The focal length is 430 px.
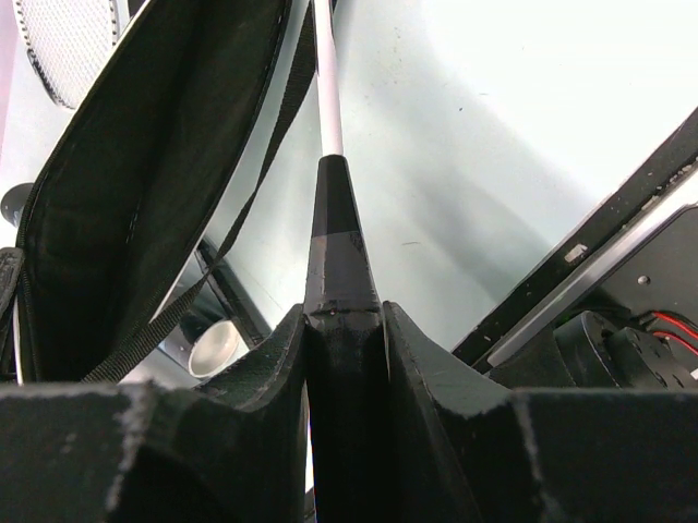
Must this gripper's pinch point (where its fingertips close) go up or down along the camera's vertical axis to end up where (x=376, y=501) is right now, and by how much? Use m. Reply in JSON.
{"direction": "down", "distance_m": 0.043}

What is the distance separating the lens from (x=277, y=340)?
10.4 centimetres

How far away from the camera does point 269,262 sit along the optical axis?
41.7 centimetres

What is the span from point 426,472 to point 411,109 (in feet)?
0.997

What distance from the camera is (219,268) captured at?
1.468 feet

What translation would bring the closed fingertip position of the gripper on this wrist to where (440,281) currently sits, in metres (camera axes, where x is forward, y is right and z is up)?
(0.187, 0.073, -0.002)

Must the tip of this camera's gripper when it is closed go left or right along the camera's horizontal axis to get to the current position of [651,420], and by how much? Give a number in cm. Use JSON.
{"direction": "right", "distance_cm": 2.4}

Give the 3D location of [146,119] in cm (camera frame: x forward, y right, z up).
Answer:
(32.2, -15.6, 10.6)

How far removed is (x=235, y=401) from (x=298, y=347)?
0.034 meters

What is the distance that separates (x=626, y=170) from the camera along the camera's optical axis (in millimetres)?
265

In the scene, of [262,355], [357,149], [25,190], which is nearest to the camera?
[262,355]

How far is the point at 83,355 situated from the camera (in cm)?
30.3

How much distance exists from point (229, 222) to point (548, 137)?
302 mm

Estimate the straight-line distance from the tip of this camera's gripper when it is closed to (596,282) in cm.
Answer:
20.0

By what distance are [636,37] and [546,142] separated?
74 millimetres

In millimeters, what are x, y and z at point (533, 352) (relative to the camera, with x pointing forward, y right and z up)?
(182, 80, -41)

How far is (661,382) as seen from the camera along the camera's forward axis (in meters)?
0.161

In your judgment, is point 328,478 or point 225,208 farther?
point 225,208

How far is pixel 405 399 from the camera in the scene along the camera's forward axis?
84 millimetres

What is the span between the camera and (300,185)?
382mm

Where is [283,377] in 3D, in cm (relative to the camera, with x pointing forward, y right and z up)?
(8.2, -1.3, -2.3)

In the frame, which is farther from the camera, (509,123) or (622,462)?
(509,123)

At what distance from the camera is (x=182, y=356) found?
0.419 m

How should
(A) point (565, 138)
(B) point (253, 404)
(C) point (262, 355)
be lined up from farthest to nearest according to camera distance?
(A) point (565, 138) > (C) point (262, 355) > (B) point (253, 404)

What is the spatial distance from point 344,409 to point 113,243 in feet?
0.940

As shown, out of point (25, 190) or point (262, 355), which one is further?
point (25, 190)
